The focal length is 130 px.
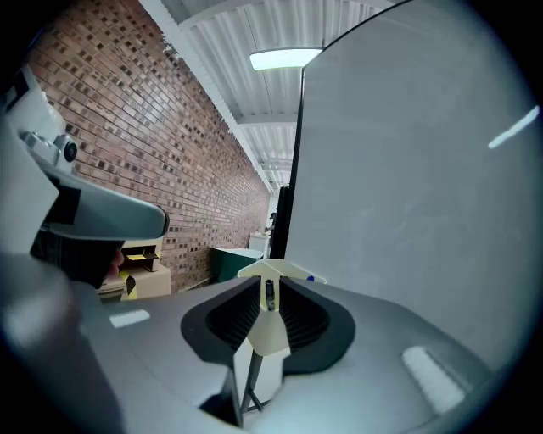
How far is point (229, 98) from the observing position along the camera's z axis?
1625 mm

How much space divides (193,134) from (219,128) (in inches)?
20.78

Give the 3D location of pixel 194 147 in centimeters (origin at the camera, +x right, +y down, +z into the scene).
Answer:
(-86.5, -76.6, 122.4)

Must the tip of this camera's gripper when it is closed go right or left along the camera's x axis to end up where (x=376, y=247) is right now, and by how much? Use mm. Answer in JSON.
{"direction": "right", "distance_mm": 141}

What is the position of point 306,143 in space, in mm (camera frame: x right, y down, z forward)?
(86, -173, 283)

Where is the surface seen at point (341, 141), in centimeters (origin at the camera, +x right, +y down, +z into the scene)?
(13.1, -13.6, 20.3)

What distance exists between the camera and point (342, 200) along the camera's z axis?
0.189 metres

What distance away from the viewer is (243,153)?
2.457 meters

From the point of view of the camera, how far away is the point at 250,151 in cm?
272.6

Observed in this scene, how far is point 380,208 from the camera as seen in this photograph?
0.138 m

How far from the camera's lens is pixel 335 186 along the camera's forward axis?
0.671 ft

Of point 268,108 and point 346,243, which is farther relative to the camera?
point 268,108

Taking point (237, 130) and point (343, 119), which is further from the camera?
point (237, 130)

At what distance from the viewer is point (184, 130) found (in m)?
1.026

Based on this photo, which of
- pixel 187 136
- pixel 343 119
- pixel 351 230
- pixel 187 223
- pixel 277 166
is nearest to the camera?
pixel 351 230

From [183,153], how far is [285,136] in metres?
2.166

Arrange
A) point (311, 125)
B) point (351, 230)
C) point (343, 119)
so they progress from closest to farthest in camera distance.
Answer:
point (351, 230) → point (343, 119) → point (311, 125)

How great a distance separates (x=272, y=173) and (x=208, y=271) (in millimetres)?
3409

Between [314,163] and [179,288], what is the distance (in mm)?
1817

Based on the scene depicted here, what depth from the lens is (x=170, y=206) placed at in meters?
1.067

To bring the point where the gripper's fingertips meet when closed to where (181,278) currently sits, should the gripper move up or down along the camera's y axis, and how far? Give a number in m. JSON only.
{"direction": "down", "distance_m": 0.704}

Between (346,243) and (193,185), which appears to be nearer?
(346,243)

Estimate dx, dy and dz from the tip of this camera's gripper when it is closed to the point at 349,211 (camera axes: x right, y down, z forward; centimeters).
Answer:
(12.5, -5.8, 7.1)

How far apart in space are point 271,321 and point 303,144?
0.355 m

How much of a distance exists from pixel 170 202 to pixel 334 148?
138.8 cm

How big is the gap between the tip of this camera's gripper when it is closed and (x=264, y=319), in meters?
0.076

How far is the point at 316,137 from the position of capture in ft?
0.853
